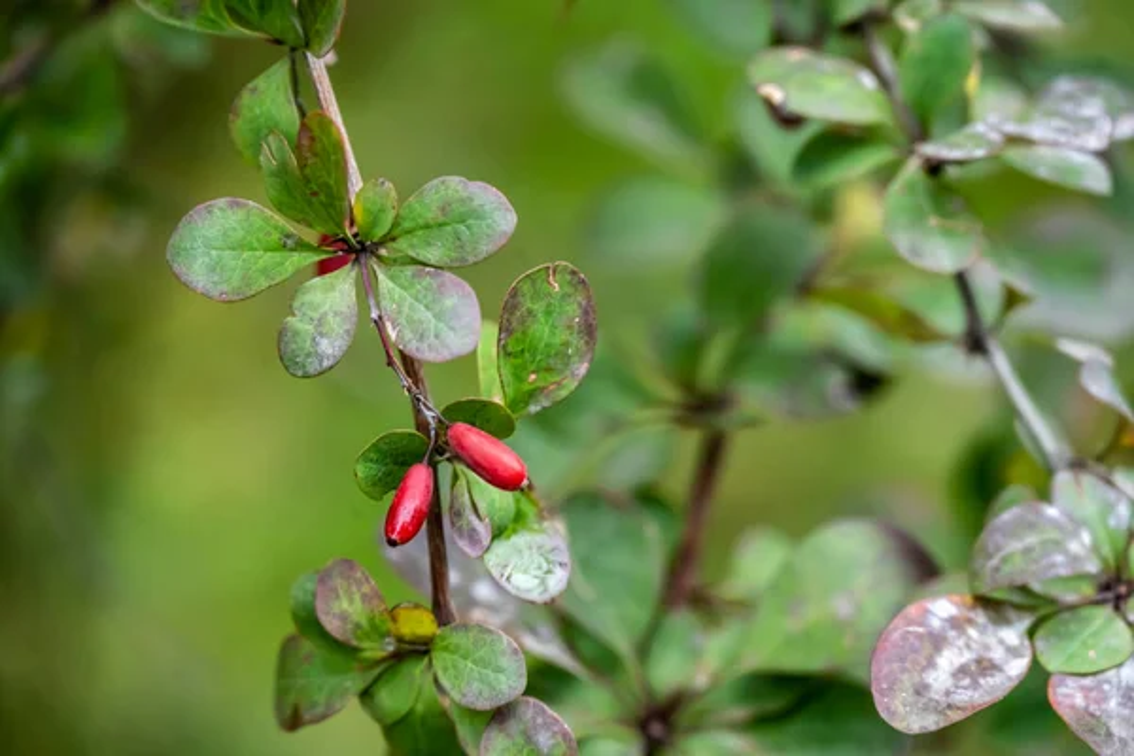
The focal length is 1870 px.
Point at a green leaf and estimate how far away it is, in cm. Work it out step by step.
Pixel: (836, 600)
Opposite edges: (756, 670), (908, 537)
Apparent size = sqrt((908 - 756)^2 + (670 - 537)^2) = 202 px
True size: about 2.8 cm
Distance = focal length * true size / apparent size = 1870 * 2.8 / 202 = 25.9 cm
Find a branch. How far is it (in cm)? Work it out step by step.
Pixel: (403, 365)
Opposite edges: (318, 59), (454, 620)
Apparent size = sqrt((454 - 318)^2 + (620 - 59)^2) = 577 px
True size: about 6.5 cm
Distance = focal length * true size / apparent size = 1870 * 6.5 / 577 = 21.1 cm
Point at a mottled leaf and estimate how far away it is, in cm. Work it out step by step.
Pixel: (947, 662)
Opposite edges: (874, 696), (1029, 622)
Apparent size = sqrt((1029 - 874)^2 + (696 - 622)^2) = 172 px
True size: about 2.0 cm
Distance = focal length * true size / apparent size = 1870 * 2.0 / 172 = 21.7 cm
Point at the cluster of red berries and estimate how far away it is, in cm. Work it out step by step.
Pixel: (422, 479)
Opposite edges: (386, 520), (505, 445)
Apparent size = sqrt((505 - 386)^2 + (520 - 445)^2) = 141 px
True size: about 1.5 cm
Distance = focal length * true size / apparent size = 1870 * 1.5 / 141 = 19.9 cm
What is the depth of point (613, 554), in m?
0.28
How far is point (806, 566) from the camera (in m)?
0.27
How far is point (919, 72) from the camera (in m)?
0.26
